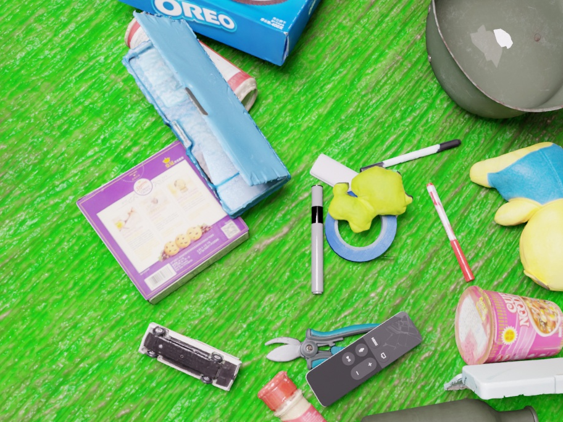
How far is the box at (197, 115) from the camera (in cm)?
63.7
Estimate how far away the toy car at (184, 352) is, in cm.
64.9
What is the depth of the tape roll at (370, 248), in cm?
72.6
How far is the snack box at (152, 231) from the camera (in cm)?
68.3
